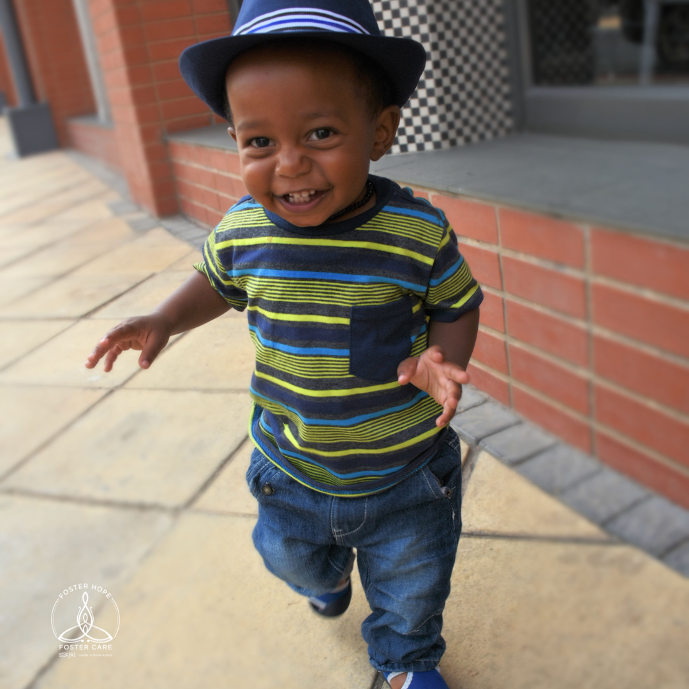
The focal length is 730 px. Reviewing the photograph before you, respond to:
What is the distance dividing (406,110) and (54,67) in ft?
29.9

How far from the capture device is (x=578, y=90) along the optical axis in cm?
231

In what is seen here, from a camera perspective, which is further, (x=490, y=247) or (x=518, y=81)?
(x=518, y=81)

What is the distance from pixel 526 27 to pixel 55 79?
371 inches

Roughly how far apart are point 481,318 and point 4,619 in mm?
1338

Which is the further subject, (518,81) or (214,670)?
(518,81)

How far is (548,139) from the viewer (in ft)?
7.82

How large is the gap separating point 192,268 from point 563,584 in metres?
2.46

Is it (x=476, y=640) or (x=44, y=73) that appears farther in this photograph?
(x=44, y=73)

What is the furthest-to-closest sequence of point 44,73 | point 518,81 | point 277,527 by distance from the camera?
1. point 44,73
2. point 518,81
3. point 277,527

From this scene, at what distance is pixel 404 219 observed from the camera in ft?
3.77

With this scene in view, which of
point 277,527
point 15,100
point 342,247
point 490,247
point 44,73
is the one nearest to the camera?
point 342,247

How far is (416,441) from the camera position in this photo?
124 centimetres

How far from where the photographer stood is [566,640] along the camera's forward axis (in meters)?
1.29

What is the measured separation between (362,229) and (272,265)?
162 mm

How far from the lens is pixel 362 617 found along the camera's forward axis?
4.78 ft

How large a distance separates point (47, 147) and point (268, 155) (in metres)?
10.3

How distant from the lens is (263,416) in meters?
1.37

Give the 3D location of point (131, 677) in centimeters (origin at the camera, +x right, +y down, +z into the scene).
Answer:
(-41, 64, 139)

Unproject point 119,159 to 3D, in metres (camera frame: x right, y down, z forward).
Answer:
(-2.16, -1.78, 6.96)

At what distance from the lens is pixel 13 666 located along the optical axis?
4.73 ft

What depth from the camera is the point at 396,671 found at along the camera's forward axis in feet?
4.17

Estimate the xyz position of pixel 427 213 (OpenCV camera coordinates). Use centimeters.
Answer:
(13, -21, 117)
